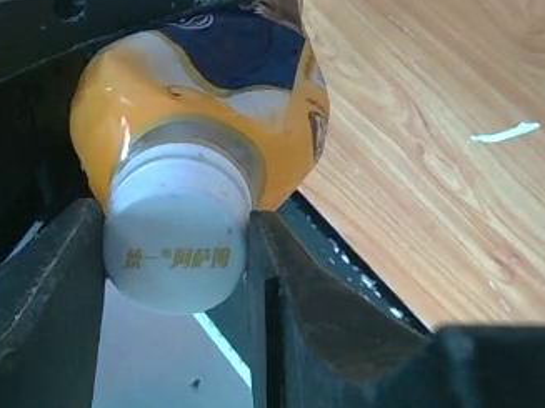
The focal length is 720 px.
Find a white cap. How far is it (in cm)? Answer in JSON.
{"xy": [179, 199], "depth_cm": 13.9}
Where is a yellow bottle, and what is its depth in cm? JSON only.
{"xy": [199, 115], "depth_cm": 16.3}
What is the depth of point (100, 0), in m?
0.190
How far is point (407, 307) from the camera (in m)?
0.394
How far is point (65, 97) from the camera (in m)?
0.226
